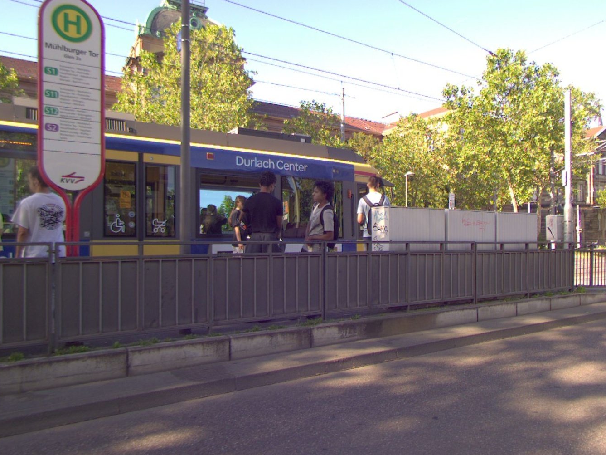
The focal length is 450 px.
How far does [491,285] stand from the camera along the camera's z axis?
7.20m

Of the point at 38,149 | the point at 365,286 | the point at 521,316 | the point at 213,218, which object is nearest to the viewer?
the point at 38,149

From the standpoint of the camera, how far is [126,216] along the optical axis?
308 inches

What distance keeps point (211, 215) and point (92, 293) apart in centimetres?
484

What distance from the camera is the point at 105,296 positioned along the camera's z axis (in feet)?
13.9

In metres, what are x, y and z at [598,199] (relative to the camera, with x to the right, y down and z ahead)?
(46.76, -4.24, 68.98)

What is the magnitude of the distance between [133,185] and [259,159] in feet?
8.14

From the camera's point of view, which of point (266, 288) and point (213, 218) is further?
point (213, 218)

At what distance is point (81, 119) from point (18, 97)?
4.05m

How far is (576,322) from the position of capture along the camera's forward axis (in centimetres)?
705

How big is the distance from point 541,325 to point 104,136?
766 cm

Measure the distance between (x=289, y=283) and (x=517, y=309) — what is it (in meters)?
4.27

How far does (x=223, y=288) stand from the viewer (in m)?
4.83

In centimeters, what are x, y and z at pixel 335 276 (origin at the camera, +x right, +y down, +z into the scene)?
(41, 58, 554)

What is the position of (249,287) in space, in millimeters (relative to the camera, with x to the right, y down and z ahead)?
(-585, 638, 4932)

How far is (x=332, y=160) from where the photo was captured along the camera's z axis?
10.1 meters

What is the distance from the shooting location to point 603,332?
6424 millimetres

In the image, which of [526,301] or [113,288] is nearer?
[113,288]

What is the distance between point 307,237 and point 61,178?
2700 millimetres

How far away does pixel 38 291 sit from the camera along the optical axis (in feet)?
12.8

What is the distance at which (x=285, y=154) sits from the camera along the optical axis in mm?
9458

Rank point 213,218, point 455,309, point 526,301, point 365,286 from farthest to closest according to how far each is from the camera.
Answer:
point 213,218, point 526,301, point 455,309, point 365,286

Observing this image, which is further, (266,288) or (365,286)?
(365,286)
